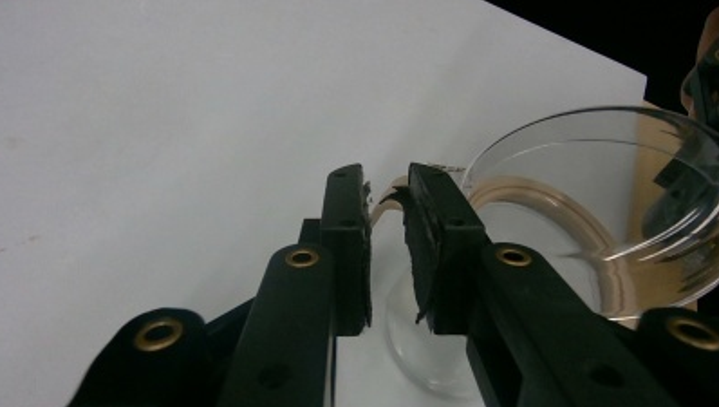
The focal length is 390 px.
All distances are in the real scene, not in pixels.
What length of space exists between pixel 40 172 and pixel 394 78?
0.904 feet

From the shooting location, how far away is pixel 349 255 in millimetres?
83

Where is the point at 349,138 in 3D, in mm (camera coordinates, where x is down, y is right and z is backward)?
(-50, -8, -303)

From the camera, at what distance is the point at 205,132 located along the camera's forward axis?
10.79 inches

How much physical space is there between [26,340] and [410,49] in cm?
37.0

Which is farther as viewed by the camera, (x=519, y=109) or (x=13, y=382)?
(x=519, y=109)

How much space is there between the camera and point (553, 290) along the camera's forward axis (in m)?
0.067

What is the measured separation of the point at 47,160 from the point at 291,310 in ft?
0.826

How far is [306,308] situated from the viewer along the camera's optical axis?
0.208 feet

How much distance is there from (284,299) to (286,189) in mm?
202

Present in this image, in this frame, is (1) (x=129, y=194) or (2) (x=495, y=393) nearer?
(2) (x=495, y=393)

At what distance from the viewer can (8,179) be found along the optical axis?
22.1 cm

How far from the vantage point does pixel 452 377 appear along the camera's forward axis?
0.708ft

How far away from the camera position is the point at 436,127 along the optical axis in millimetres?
333

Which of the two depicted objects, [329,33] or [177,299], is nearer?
[177,299]

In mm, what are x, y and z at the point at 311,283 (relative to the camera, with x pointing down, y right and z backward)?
(14, -9, -70)

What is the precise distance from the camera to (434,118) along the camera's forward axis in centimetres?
33.9
